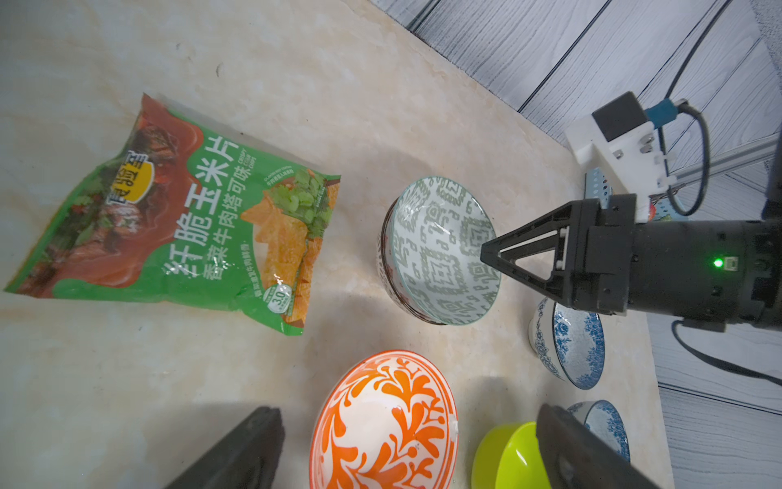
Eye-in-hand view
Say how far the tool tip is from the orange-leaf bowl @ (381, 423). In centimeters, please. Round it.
Roughly 15 centimetres.
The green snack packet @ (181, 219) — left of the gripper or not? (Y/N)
Y
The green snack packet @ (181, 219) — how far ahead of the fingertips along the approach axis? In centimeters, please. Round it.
Approx. 9 centimetres.
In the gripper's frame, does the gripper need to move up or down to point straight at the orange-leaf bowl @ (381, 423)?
Down.
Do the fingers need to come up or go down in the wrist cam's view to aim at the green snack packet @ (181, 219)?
Up.
